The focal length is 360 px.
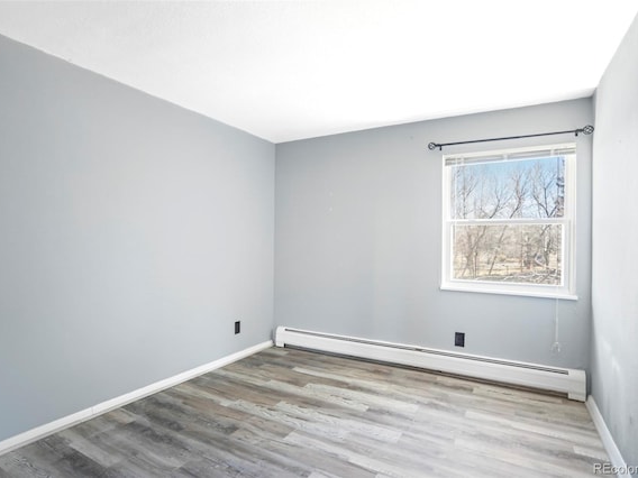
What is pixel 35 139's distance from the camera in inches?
82.9

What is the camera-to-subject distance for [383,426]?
2338 millimetres

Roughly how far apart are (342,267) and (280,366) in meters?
1.17

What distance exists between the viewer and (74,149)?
230 cm

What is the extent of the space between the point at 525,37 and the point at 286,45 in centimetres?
131

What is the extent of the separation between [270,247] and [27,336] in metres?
2.43

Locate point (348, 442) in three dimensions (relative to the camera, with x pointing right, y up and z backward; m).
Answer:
(0.17, -1.21, -2.16)

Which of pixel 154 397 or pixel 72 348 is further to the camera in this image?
pixel 154 397

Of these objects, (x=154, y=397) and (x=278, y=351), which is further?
(x=278, y=351)

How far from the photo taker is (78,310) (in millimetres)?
2321

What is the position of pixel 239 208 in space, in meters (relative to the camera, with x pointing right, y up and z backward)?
(-0.82, 0.32, -3.71)

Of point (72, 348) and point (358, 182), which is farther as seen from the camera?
point (358, 182)

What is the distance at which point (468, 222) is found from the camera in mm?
3339

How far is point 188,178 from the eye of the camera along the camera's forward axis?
3.11 m

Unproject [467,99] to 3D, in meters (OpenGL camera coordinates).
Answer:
(1.17, 1.11, -2.92)

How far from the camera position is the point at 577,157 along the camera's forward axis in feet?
9.42

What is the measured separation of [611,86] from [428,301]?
2035mm

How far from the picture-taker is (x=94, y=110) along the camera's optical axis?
7.91ft

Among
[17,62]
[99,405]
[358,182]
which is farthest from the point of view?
[358,182]

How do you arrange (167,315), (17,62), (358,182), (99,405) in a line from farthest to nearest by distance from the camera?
(358,182) → (167,315) → (99,405) → (17,62)

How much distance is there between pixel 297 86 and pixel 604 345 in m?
2.68

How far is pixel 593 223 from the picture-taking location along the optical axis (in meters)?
2.75

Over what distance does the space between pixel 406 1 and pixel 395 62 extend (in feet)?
1.95
